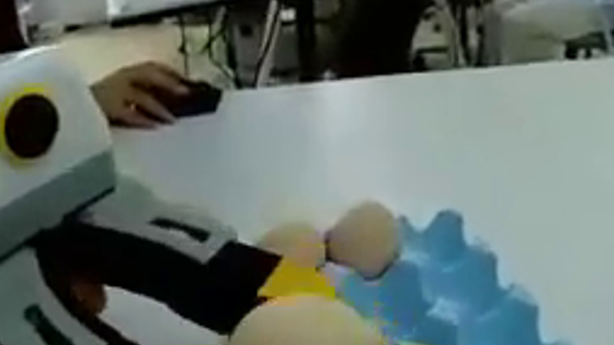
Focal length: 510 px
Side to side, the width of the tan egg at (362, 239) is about 4.2 centimetres.
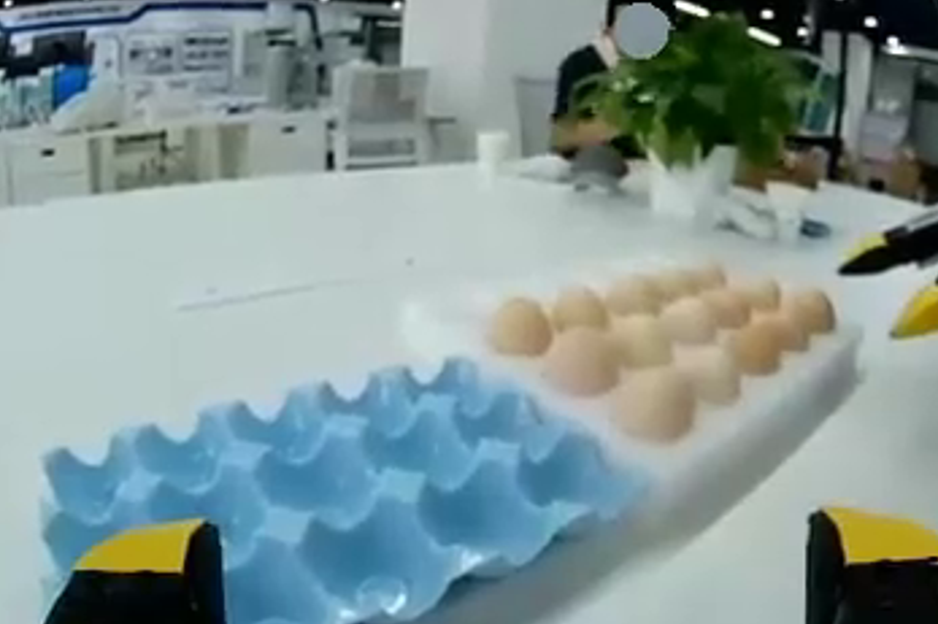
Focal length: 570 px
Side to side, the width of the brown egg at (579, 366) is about 3.9 centimetres.
